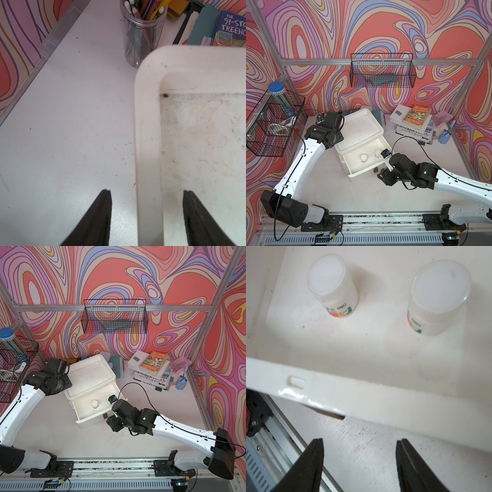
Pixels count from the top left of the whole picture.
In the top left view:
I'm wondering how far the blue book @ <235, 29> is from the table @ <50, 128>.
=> roughly 52.1 centimeters
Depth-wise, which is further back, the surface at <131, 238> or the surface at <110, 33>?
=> the surface at <110, 33>
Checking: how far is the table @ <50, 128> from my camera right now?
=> roughly 36.8 centimeters
